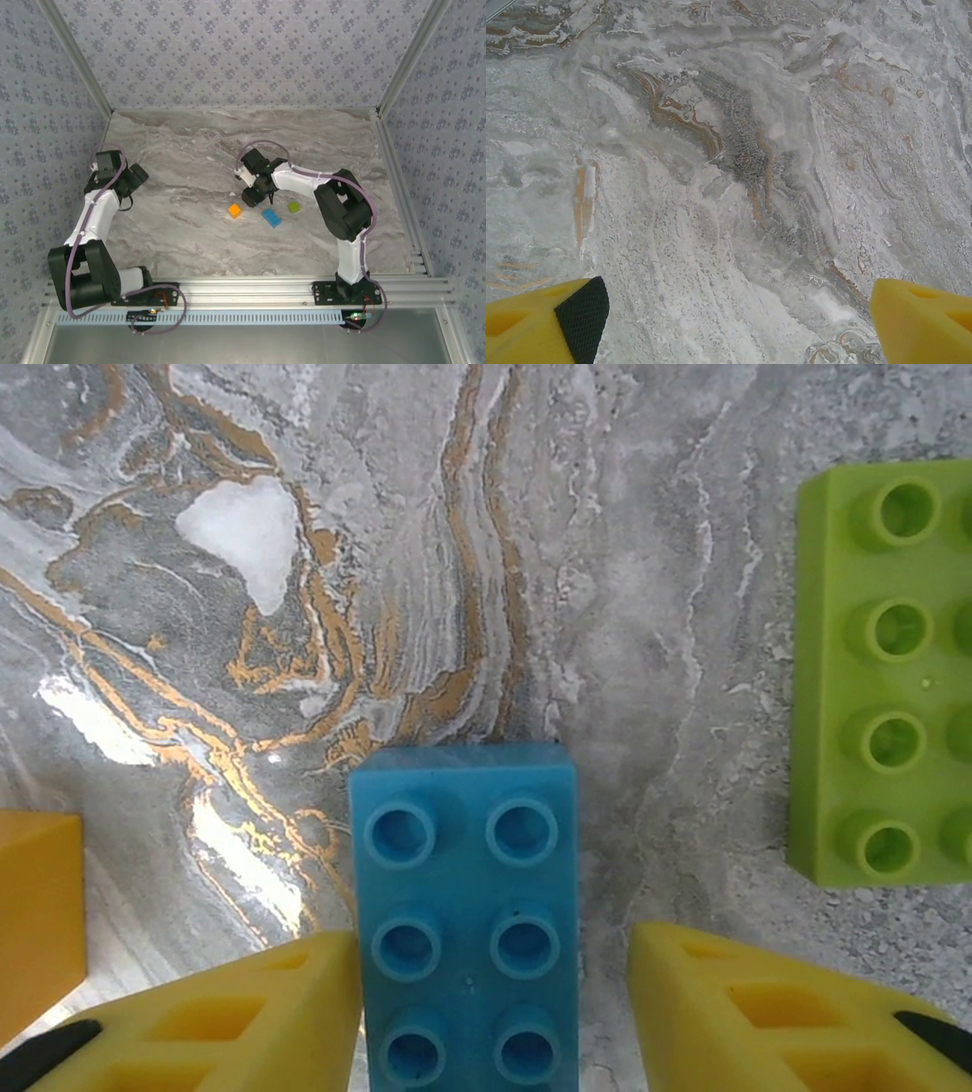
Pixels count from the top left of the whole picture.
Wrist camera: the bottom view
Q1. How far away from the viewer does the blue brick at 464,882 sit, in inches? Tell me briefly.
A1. Approximately 3.3 inches.

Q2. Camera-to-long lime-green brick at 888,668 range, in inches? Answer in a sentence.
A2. It's roughly 3.4 inches from the lens.

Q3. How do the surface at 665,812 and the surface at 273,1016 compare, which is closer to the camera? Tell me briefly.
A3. Looks like the surface at 273,1016.

